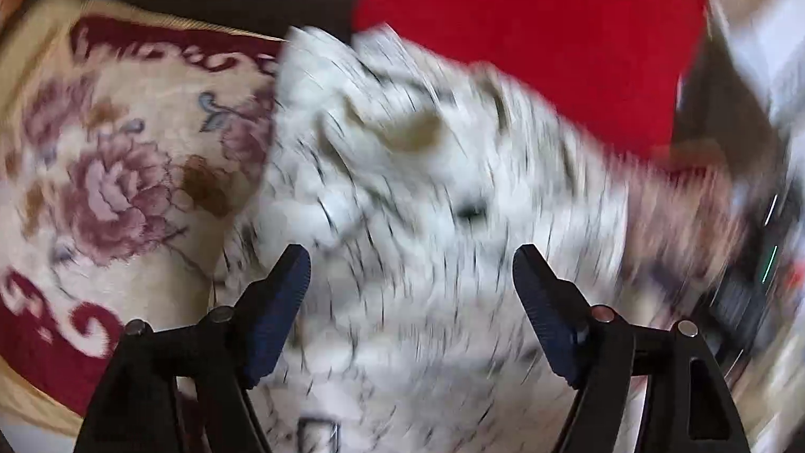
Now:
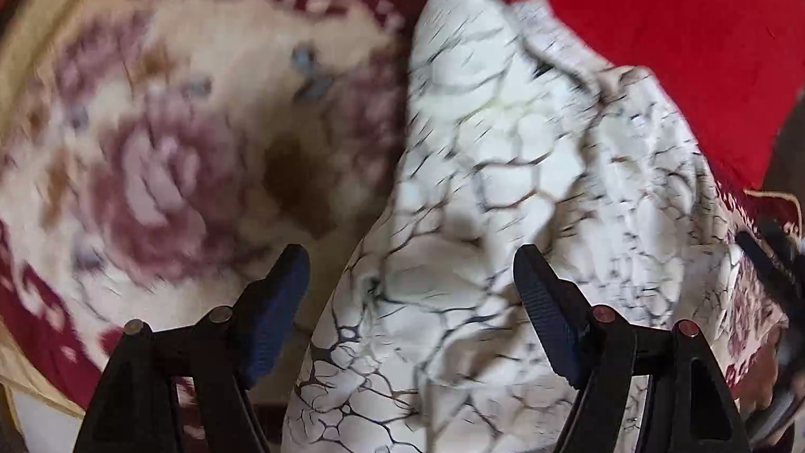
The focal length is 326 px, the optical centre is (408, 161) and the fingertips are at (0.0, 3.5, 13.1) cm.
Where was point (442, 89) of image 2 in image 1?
[297, 108]
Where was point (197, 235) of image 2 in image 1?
[140, 225]
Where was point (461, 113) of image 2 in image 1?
[310, 122]
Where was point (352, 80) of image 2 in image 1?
[241, 112]
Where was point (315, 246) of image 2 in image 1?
[217, 223]
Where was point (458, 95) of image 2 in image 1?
[308, 110]
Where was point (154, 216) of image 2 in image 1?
[110, 216]
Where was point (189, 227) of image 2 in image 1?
[134, 220]
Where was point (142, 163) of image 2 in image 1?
[98, 182]
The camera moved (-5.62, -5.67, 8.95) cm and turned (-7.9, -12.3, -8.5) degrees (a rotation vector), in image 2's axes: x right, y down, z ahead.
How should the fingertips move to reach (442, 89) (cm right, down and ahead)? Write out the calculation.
In image 1: (297, 108)
Lens distortion: too large to triangulate
Depth by eye ≈ 19.7 cm
Right of the camera = (x − centre x) × depth ÷ focal length = (442 − 408) × 19.7 ÷ 326 = 2.1 cm
Down from the camera = (y − centre y) × depth ÷ focal length = (89 − 161) × 19.7 ÷ 326 = -4.4 cm
From the fingertips = (right, down, depth) − fingertips = (2.1, -4.4, 19.7) − (0.0, 3.5, 13.1) = (2.1, -7.9, 6.6) cm
Would the fingertips close on that exact spot? no
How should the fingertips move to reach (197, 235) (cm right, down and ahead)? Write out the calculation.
In image 1: (140, 225)
Lens distortion: significant, but it mostly cancels in the depth
With the camera's turn undone = (140, 225) rotated by (7.9, 12.3, 8.5) degrees = (240, 144)
Shift in y = 144 − 235 = -91 px
Pixels from centre = 144 − 161 = -17 px
Depth = (focal length × move down − pixels from centre × move ahead) ÷ shift = (326 × (-5.67) − (-17) × 8.95) ÷ (-91) = (-1848.42 − (-152.15)) ÷ (-91) = -1696.27 ÷ (-91) = 18.6 cm
Right of the camera ≈ -14.5 cm
Down from the camera ≈ 5.1 cm
From the fingertips = (right, down, depth) − fingertips = (-14.5, 5.1, 18.6) − (0.0, 3.5, 13.1) = (-14.5, 1.6, 5.5) cm
Would the fingertips close on that exact spot? no
